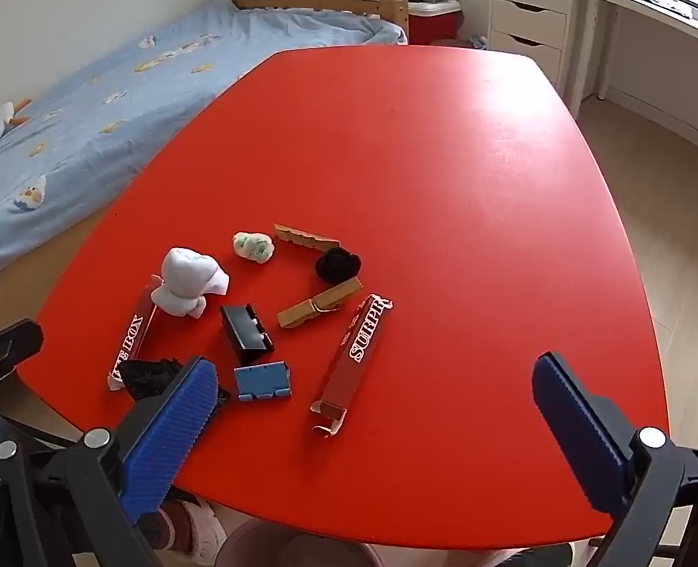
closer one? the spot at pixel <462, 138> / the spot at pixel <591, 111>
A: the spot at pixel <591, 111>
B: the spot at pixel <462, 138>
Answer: B
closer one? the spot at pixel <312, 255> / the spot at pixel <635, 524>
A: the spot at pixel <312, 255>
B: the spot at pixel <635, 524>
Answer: B
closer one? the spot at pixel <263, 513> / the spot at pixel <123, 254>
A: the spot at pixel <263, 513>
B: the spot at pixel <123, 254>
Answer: A
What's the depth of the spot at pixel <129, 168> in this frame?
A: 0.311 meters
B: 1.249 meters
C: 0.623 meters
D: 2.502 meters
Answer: C
